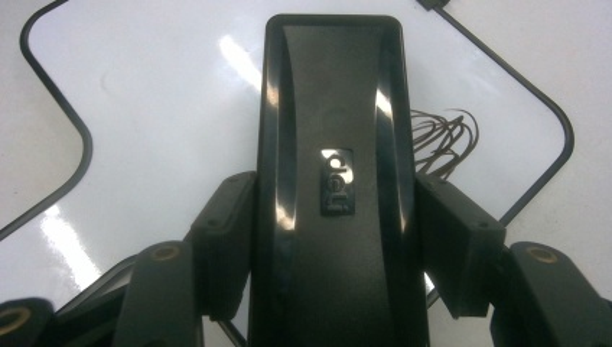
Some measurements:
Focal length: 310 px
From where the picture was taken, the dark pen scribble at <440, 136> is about 13.2 cm away.
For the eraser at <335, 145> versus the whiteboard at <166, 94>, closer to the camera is the eraser.
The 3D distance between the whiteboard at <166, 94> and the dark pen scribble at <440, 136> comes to 12.0 cm.
